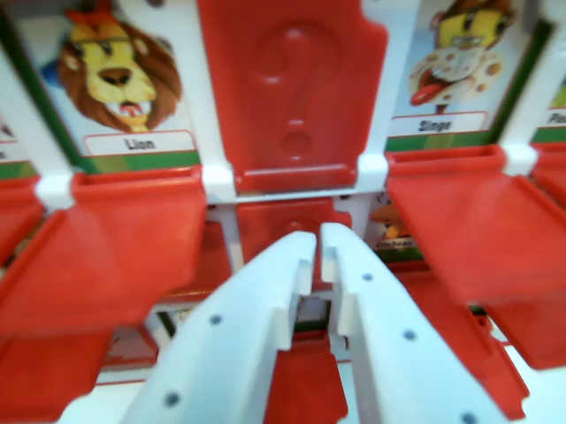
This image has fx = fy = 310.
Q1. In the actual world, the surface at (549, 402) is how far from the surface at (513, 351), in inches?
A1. About 1.2 inches, straight-line.

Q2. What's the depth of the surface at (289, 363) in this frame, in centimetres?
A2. I'd say 11.0 centimetres.

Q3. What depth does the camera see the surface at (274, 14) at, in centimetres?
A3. Depth: 4.3 centimetres.

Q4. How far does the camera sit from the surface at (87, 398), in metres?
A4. 0.128 metres, roughly.

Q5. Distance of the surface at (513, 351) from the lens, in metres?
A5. 0.139 metres or so.

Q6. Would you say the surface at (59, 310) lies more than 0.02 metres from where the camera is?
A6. Yes.

